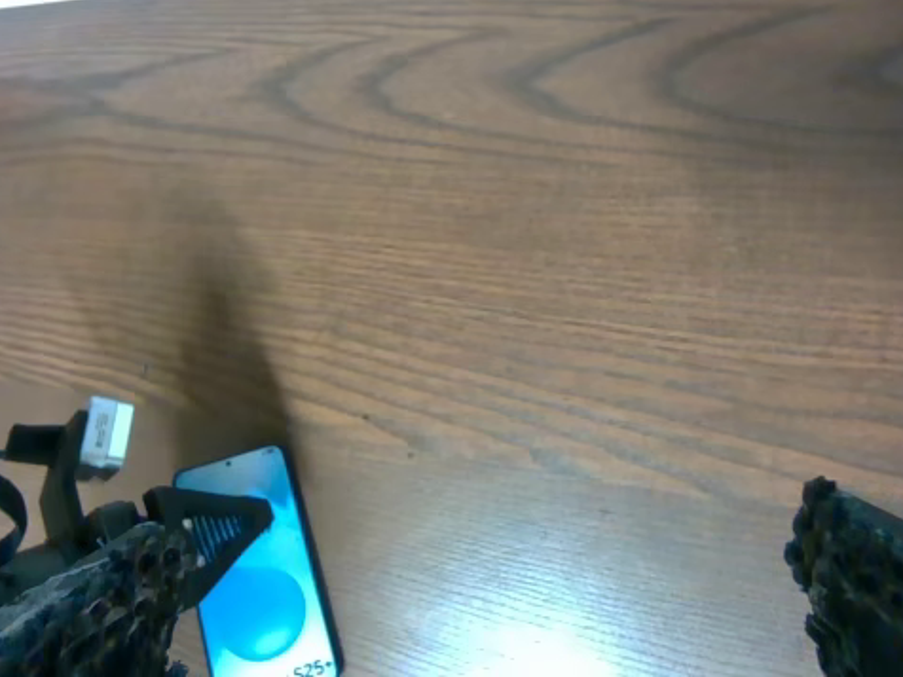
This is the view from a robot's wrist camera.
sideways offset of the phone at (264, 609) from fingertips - left 0.122m
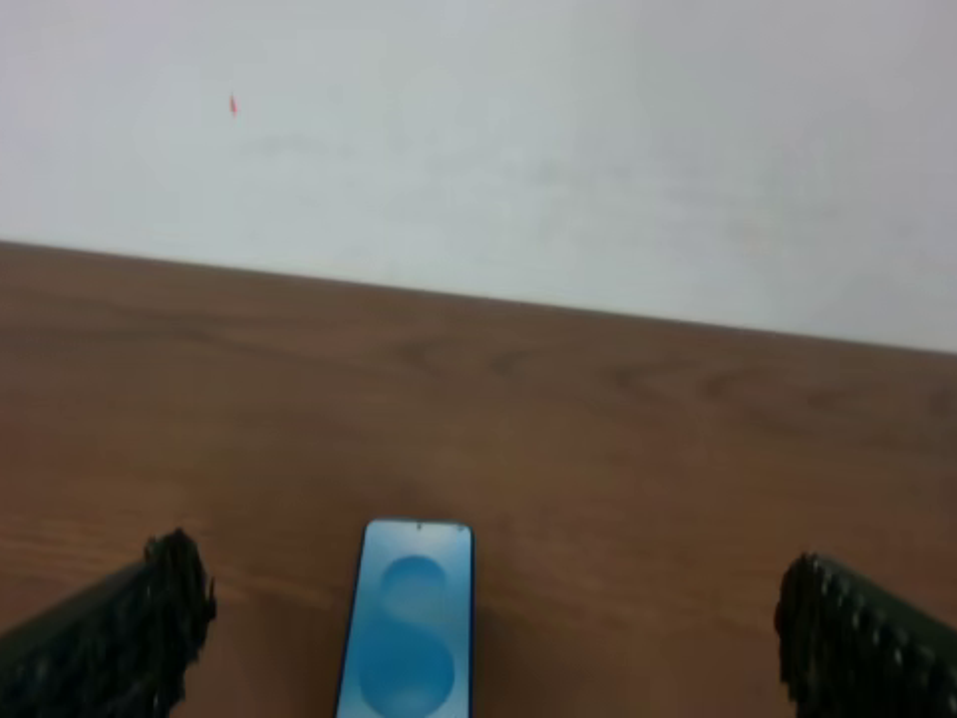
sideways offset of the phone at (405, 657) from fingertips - left 0.051m
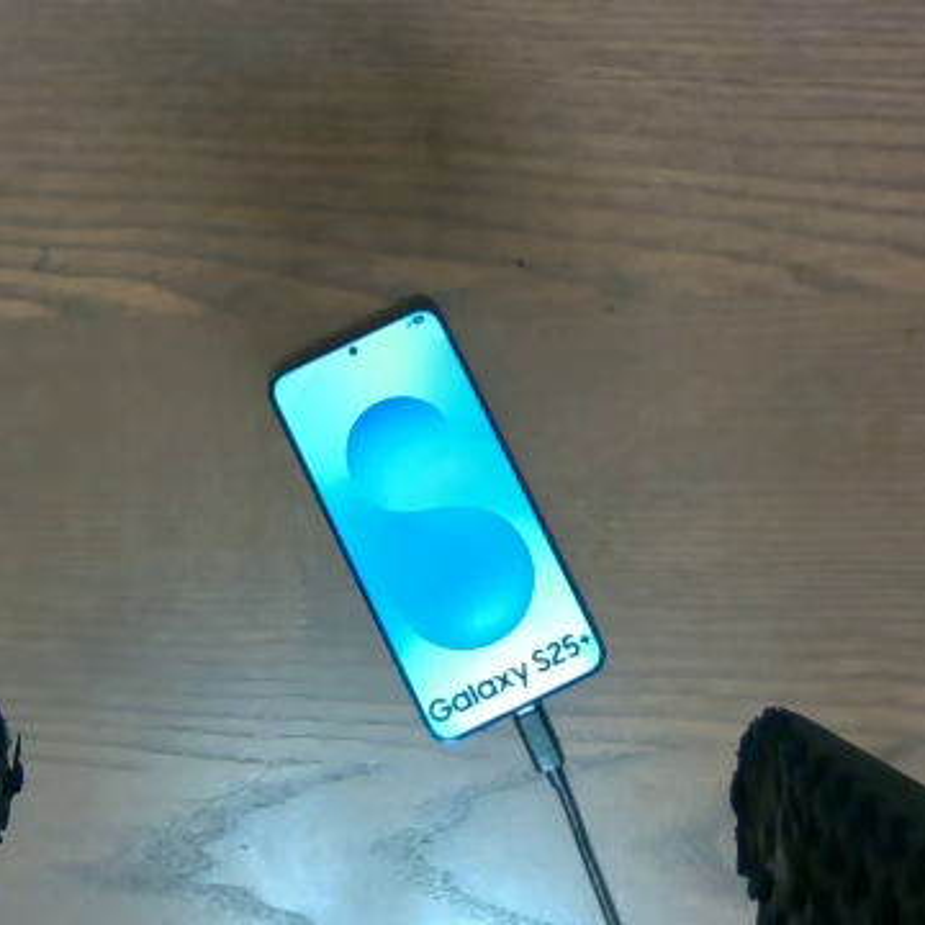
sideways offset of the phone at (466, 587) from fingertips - right 0.035m
